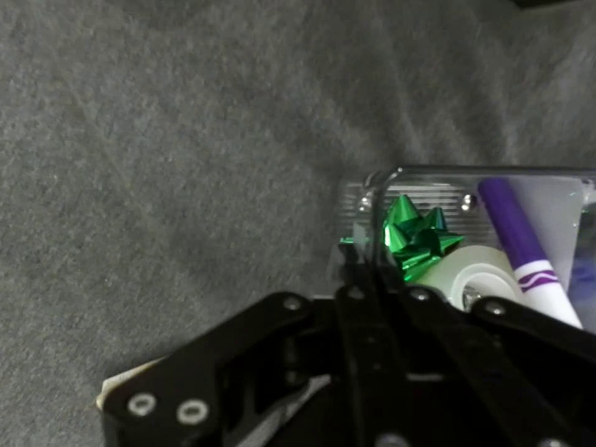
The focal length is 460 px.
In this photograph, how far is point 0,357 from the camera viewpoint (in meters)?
0.27

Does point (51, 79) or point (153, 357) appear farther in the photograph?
point (153, 357)

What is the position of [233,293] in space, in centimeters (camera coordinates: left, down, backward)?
(3.9, 4.3, -27.5)

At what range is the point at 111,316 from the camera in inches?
10.61

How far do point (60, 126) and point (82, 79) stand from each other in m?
0.03

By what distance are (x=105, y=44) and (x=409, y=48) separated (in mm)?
156

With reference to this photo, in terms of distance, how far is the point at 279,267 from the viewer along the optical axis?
0.27 m

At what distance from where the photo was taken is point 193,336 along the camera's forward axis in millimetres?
281

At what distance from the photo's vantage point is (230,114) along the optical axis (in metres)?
0.24

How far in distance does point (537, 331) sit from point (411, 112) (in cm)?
16.7

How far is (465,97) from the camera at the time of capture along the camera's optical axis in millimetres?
255

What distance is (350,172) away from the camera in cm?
26.1

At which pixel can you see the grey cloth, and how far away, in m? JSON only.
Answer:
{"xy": [134, 187], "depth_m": 0.249}

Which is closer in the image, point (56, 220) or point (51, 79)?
point (51, 79)

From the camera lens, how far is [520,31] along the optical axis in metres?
0.25

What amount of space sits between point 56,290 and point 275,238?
130 millimetres

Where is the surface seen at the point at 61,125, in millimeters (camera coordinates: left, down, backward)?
(124, -51, -235)

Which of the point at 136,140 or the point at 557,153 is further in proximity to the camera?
the point at 557,153
